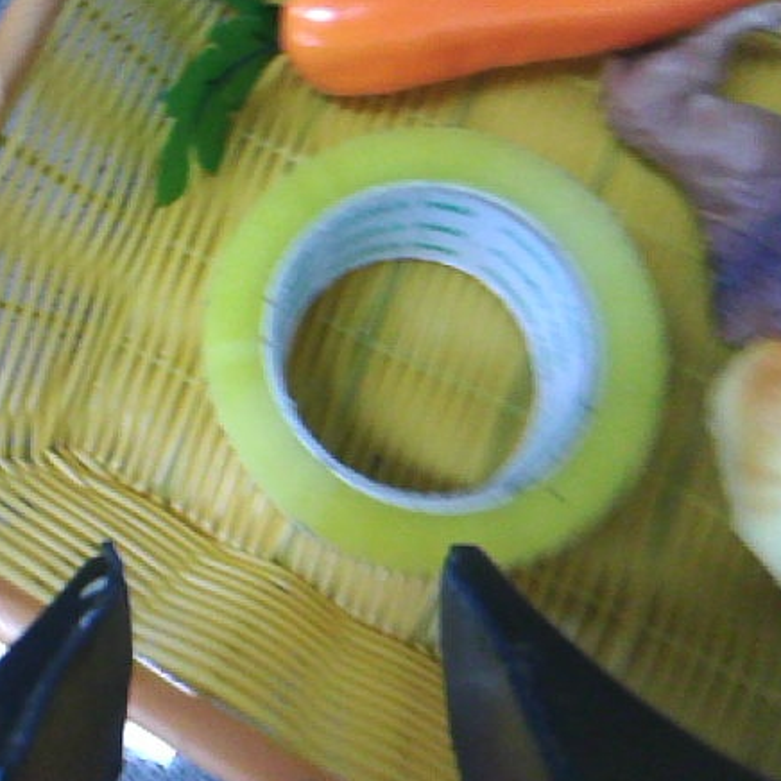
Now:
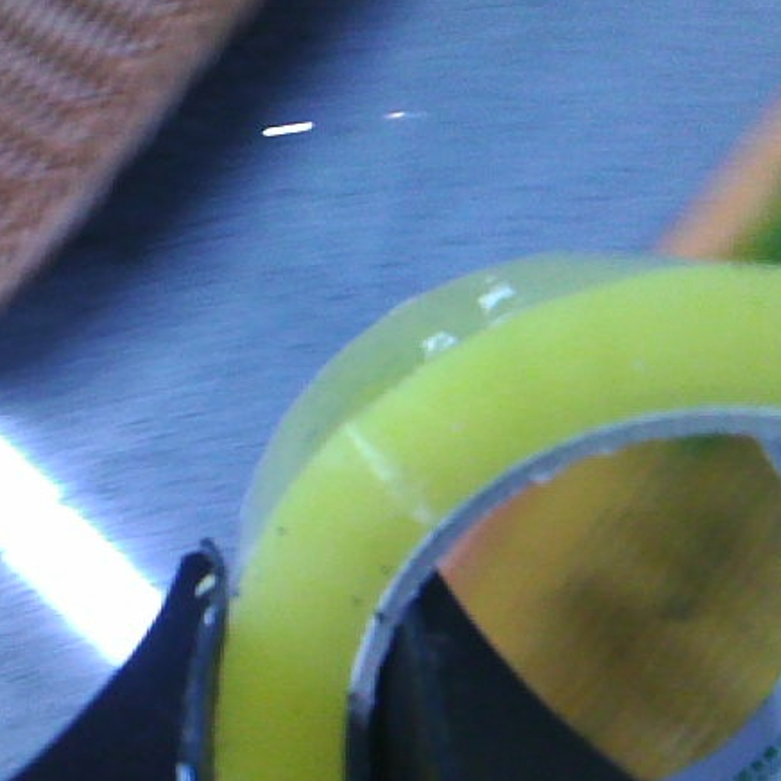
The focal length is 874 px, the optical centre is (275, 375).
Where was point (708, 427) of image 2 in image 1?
moved
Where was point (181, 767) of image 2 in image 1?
on the gripper
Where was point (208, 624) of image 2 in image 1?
on the gripper
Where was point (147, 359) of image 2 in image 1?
out of view
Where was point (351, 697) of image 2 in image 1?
moved
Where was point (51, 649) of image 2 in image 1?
out of view
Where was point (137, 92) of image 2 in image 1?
out of view
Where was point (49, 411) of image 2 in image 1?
out of view
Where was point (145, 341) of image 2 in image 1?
out of view
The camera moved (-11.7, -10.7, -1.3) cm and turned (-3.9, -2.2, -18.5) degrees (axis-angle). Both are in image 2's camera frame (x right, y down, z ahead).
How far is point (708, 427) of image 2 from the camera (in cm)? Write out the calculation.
Match in image 1: it moved, so can't triangulate
Depth by eye ≈ 8.1 cm
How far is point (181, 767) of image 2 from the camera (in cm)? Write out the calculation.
Match in image 1: it moves with the camera, so can't triangulate
Depth by eye ≈ 8.5 cm
